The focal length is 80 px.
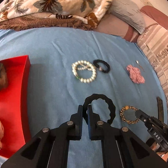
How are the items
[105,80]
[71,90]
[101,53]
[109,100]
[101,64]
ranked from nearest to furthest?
[109,100]
[71,90]
[105,80]
[101,64]
[101,53]

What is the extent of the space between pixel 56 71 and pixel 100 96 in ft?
0.441

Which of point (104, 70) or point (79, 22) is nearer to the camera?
point (104, 70)

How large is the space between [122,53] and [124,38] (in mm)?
280

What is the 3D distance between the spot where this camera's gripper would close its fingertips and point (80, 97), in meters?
0.060

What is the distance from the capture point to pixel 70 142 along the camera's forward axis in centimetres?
12.9

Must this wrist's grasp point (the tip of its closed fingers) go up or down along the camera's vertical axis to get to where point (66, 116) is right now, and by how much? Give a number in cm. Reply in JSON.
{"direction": "down", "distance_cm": 3.0}

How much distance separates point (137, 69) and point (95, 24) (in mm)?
334

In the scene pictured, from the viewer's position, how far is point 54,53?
0.225m

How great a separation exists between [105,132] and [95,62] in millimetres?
219

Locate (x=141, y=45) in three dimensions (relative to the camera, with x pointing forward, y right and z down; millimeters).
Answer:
(459, 455, -312)

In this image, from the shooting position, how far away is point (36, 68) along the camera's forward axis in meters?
0.184

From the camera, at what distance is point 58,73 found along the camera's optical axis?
0.198 meters

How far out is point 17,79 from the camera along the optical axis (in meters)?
0.150

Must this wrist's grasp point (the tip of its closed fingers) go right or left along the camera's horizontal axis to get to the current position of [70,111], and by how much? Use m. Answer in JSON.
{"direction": "left", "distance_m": 0.032}

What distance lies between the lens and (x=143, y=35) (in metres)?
0.410

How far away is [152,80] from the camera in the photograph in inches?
13.56

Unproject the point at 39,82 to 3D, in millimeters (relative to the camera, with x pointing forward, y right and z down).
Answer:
(171, -109, -4)

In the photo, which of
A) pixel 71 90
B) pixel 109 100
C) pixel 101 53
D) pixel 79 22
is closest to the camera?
pixel 109 100

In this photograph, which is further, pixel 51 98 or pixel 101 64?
pixel 101 64

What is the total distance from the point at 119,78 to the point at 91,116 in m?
0.214

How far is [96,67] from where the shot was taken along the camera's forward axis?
9.72 inches

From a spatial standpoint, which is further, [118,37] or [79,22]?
[118,37]

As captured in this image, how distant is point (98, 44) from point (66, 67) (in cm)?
20.5

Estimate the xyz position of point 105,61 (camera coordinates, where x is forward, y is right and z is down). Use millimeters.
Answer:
(276, 79, -81)

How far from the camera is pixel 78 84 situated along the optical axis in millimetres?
201

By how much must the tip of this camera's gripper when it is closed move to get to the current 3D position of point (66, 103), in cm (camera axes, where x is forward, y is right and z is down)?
(4.1, -4.0, 0.3)
